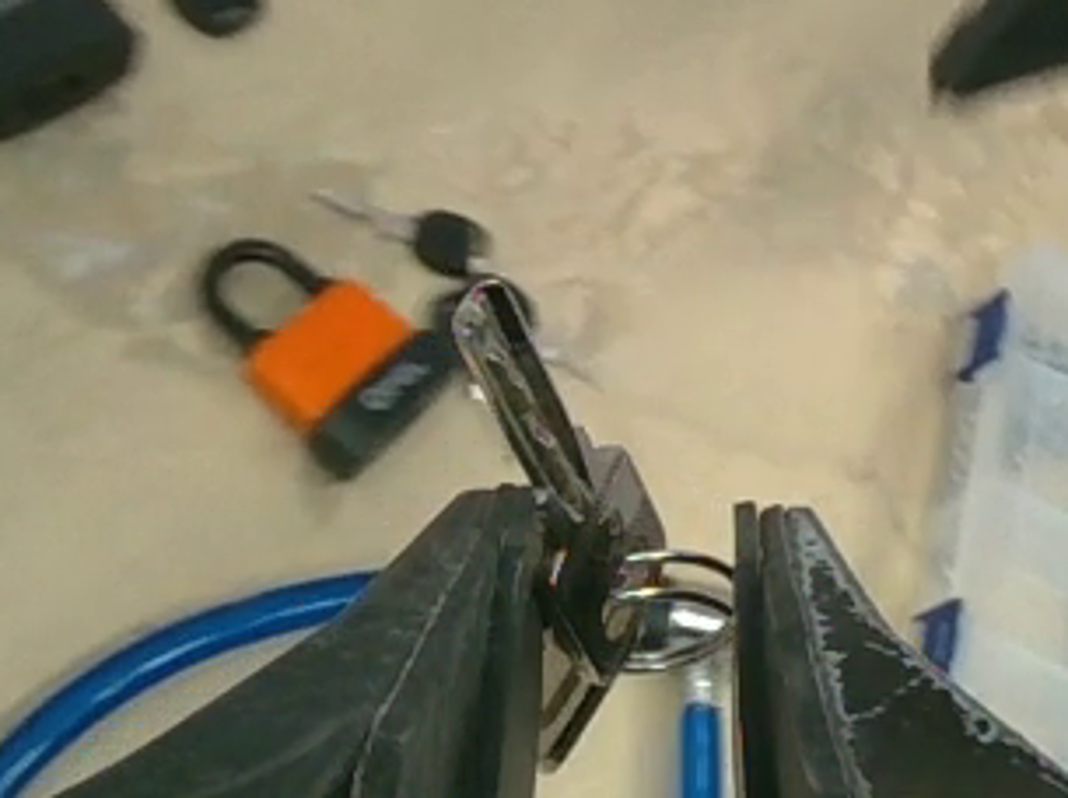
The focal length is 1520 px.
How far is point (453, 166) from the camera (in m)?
0.483
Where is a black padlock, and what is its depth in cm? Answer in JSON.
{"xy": [12, 43], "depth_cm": 40.0}
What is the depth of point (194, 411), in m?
0.404
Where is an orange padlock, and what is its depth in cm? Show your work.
Location: (351, 369)
Endpoints: (256, 394), (362, 288)
Size in pixels = √((362 − 256)² + (394 − 288)²) = 150 px
Real size ≈ 4.1 cm
Depth = focal length × real size / size in pixels = 1520 × 4.1 / 150 = 41.5 cm
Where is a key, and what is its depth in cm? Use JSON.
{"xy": [218, 1], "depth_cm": 46.3}
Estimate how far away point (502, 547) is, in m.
0.124
